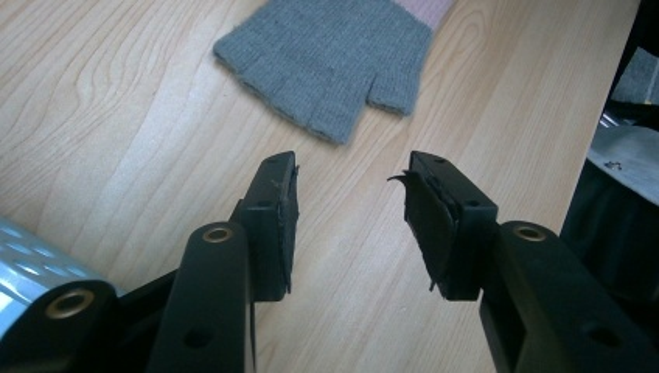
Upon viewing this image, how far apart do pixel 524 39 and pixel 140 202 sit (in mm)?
280

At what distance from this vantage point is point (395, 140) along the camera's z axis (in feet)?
0.676

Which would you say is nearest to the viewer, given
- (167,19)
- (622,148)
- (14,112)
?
(14,112)

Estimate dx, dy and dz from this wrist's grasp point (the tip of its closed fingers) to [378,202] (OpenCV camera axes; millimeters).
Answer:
(18, 7, 83)

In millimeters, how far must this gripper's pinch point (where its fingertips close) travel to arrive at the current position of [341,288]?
85

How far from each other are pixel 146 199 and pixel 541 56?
283mm

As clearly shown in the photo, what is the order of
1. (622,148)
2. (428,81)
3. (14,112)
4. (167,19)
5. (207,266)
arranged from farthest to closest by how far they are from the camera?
1. (622,148)
2. (428,81)
3. (167,19)
4. (14,112)
5. (207,266)

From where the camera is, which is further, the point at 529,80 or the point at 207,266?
the point at 529,80

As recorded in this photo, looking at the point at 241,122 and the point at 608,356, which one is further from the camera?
the point at 241,122

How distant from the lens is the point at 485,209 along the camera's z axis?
76mm

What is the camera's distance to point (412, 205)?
0.108m

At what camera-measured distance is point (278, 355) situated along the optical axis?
16.4 centimetres

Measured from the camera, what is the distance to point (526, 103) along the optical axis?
9.30 inches

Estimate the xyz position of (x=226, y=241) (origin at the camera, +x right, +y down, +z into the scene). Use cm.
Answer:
(-2.3, 1.2, 7.5)

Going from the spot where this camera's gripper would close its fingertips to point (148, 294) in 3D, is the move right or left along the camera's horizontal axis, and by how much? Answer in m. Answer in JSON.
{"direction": "left", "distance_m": 0.047}

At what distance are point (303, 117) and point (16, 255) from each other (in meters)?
0.133

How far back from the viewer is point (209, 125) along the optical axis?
0.184m

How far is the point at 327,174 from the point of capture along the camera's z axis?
0.629 ft

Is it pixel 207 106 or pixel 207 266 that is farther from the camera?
pixel 207 106

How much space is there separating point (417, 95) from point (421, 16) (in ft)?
0.198

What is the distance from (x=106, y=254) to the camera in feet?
0.520

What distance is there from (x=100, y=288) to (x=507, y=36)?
0.286 m

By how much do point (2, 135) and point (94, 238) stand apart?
0.067m

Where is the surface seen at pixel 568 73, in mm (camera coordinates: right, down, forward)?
(180, -85, 252)

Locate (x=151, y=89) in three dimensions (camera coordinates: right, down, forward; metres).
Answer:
(-0.096, -0.053, 0.182)

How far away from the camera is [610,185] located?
23.8 centimetres

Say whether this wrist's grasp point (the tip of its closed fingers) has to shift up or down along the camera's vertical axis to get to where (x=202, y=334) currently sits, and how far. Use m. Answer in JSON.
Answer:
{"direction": "down", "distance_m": 0.022}
